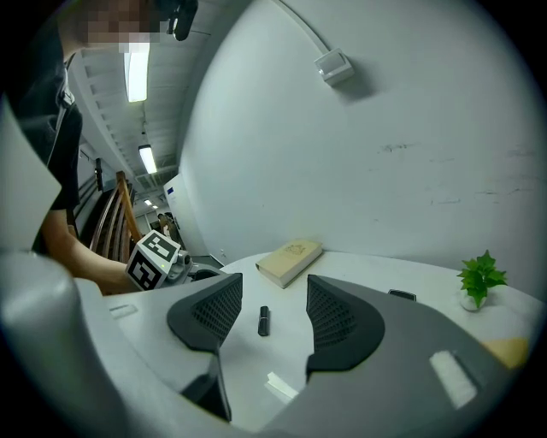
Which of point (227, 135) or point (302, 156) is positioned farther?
point (227, 135)

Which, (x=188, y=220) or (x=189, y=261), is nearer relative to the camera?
(x=189, y=261)

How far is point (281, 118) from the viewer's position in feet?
1.398

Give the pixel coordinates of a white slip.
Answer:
(280,387)

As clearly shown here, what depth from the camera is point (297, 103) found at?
0.361 metres

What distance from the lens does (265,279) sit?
437mm

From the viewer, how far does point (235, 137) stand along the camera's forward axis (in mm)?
664

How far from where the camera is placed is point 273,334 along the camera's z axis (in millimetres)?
227

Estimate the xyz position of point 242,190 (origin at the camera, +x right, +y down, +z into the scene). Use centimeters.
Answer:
(-19.8, -15.9, 79.6)

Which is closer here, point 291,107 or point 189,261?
point 189,261

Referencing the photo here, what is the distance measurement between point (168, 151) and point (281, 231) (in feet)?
10.656

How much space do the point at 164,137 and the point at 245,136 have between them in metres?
2.424

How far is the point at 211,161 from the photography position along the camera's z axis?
3.314 feet

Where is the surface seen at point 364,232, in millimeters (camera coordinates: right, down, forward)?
(291, 54, 362)

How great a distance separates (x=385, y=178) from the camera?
275mm

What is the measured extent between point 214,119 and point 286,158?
2.452 ft

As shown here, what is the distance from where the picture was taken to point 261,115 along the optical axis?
47.9cm

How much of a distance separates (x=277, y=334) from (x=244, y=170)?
0.736m
